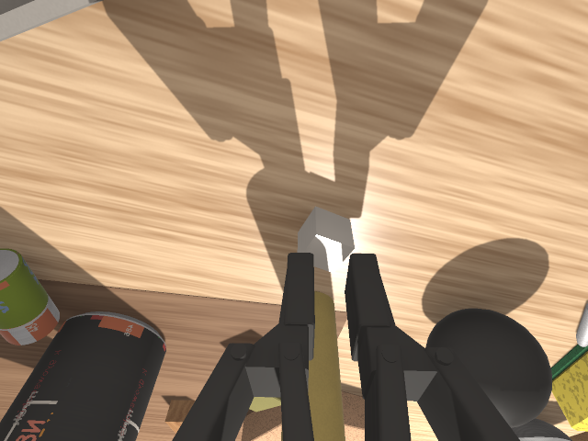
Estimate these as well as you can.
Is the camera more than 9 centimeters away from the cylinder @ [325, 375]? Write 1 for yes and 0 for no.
1
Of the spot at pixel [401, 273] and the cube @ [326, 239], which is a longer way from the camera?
spot at pixel [401, 273]
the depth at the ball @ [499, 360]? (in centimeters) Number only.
14.2
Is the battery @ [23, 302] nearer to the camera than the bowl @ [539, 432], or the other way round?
battery
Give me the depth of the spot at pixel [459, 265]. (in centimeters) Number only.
15.8
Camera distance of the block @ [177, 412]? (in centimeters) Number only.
28.2
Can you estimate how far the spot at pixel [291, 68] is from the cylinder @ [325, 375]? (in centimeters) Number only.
12.5
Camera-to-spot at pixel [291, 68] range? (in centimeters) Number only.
9.9
